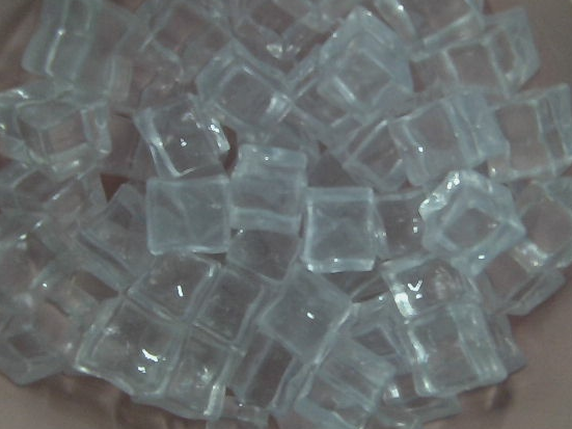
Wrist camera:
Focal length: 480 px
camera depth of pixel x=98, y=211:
15 cm
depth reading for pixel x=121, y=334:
15 cm
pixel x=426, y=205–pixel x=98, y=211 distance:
11 cm
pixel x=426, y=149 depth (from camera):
15 cm
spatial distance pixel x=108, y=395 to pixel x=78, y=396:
1 cm
